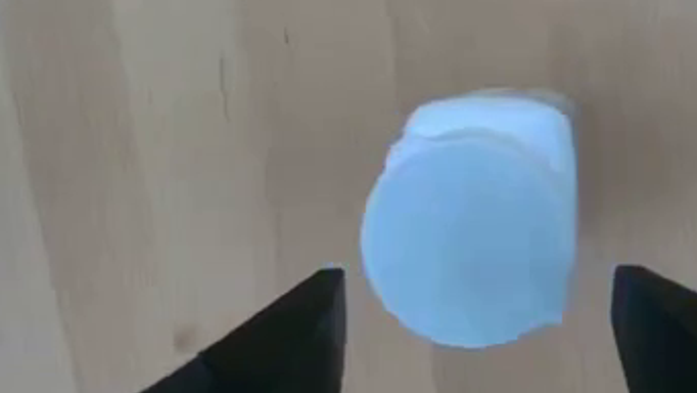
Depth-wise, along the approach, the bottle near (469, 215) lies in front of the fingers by 1.1 centimetres.
